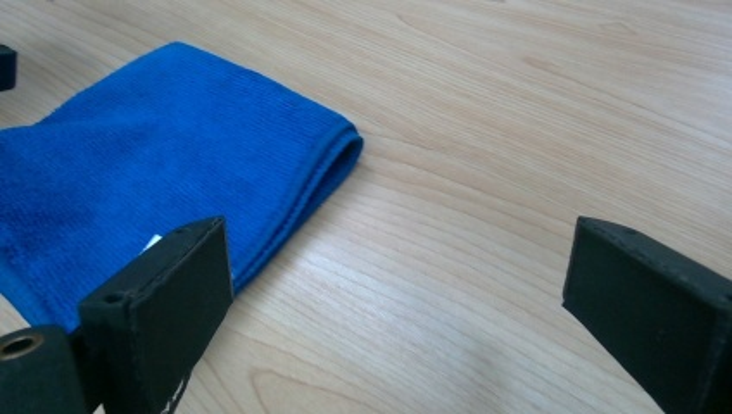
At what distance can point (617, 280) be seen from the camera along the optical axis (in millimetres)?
77

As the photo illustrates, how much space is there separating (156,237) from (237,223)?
1.37 inches

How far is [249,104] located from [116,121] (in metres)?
0.073

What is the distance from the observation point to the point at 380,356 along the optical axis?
0.142 m

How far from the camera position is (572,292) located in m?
0.091

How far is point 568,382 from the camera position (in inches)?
5.25

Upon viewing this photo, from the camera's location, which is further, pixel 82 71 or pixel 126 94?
pixel 82 71

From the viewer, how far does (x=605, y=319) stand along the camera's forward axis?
0.081 m

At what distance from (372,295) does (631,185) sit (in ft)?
0.434

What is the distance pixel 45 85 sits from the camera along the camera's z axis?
243mm

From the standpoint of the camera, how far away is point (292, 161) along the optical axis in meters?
0.165

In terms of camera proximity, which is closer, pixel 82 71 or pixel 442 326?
pixel 442 326

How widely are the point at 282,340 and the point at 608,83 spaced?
22.0cm

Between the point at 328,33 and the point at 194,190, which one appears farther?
the point at 328,33

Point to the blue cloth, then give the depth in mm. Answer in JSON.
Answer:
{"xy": [164, 163], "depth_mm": 182}

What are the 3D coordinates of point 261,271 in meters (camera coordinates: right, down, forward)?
(-0.045, 0.028, 0.163)

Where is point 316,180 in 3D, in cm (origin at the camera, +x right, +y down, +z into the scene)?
(-2.1, -1.1, 16.3)

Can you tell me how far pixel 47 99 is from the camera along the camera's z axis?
235 mm
